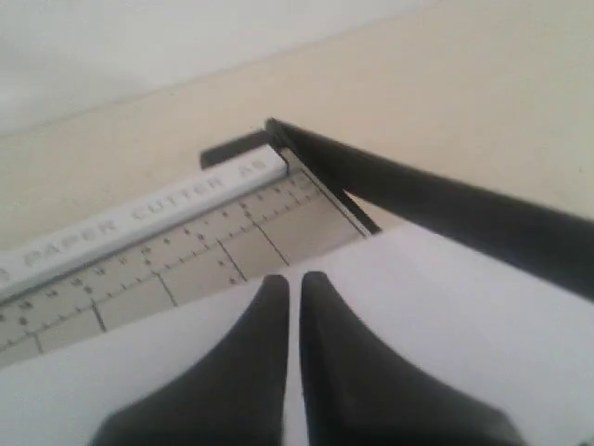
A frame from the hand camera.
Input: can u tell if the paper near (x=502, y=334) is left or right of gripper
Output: In the photo, the paper near (x=502, y=334) is found to the right of the gripper.
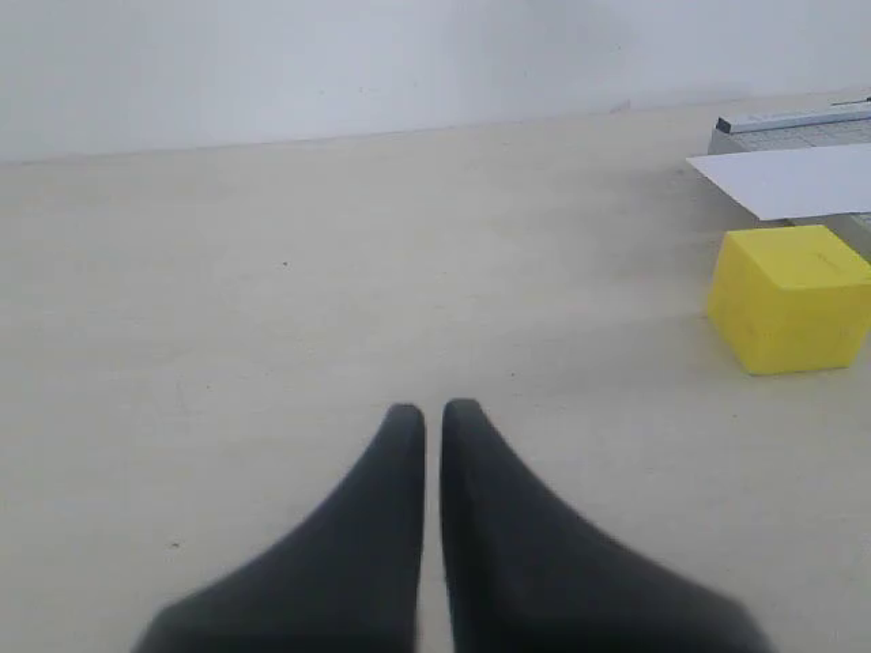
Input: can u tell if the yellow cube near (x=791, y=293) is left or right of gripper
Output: In the photo, the yellow cube near (x=791, y=293) is found to the right of the gripper.
